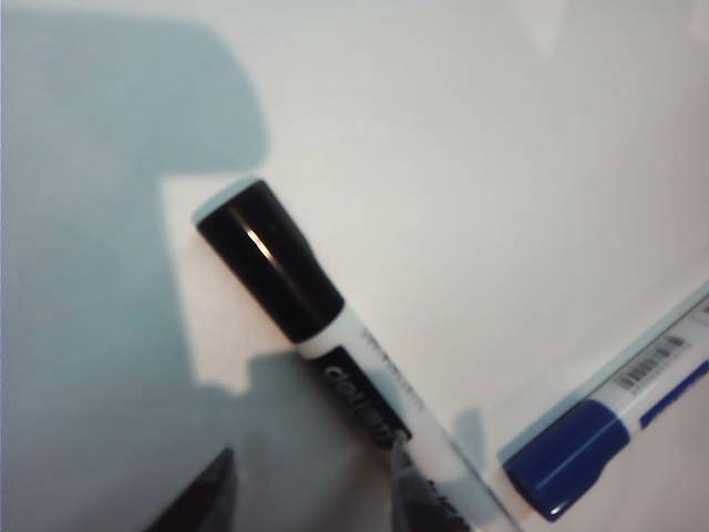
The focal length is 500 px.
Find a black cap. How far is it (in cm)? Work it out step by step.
Position in the image: (252, 232)
Endpoints: (227, 200), (322, 327)
Size in the image = sqrt((322 - 227)^2 + (327 - 200)^2) = 159 px
Real size: about 3.1 cm
Distance from the camera = focal length * real size / size in the image = 500 * 3.1 / 159 = 9.7 cm
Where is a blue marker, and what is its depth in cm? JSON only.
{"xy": [559, 464], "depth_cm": 12.8}
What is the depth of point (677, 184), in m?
0.147
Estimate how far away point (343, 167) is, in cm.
11.2
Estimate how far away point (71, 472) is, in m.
0.100
